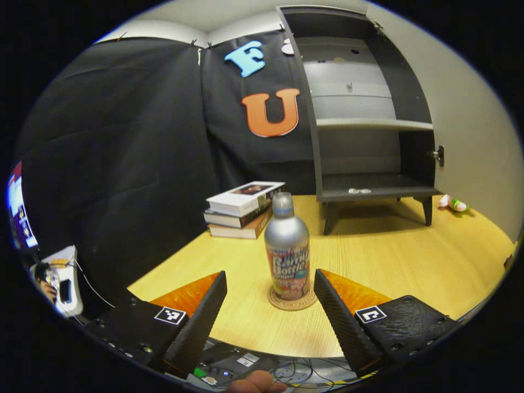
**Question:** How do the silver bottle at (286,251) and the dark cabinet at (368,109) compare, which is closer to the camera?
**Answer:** silver bottle

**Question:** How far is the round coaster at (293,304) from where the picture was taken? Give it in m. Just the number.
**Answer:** 0.24

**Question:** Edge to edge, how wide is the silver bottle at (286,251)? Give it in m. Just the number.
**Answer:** 0.06

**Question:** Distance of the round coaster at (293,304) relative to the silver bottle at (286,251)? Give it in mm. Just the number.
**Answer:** 131

